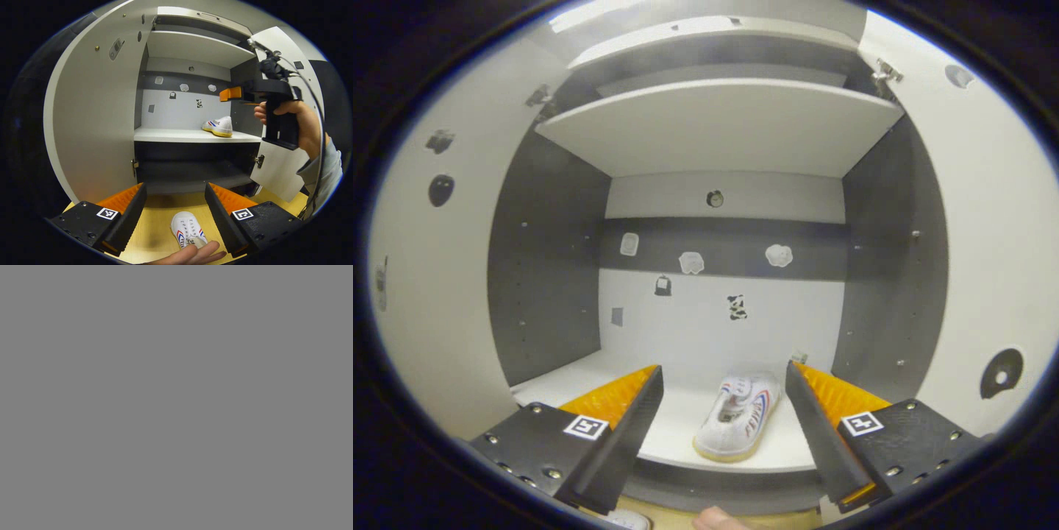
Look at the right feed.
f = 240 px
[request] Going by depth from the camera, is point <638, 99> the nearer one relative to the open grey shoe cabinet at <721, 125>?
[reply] yes
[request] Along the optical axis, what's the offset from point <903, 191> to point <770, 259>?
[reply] 22.8 centimetres
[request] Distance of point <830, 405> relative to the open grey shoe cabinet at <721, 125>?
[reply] 36.2 centimetres
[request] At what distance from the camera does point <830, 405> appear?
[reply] 8.0 centimetres
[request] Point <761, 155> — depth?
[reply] 36.0 centimetres
